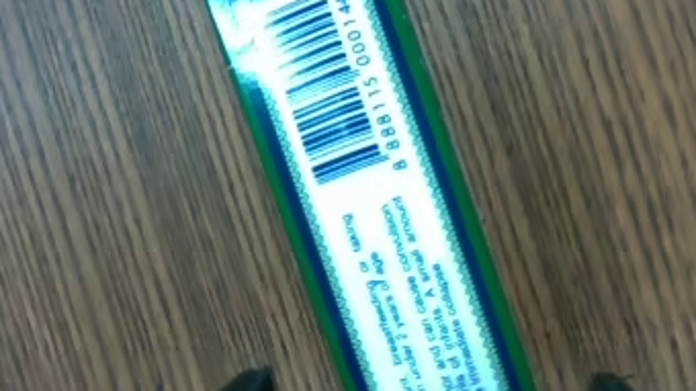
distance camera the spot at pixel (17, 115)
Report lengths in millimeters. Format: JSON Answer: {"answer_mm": 129}
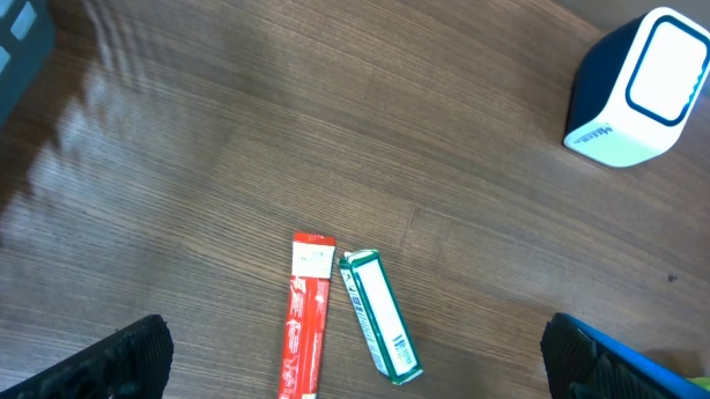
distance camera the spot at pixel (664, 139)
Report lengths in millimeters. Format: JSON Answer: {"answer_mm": 337}
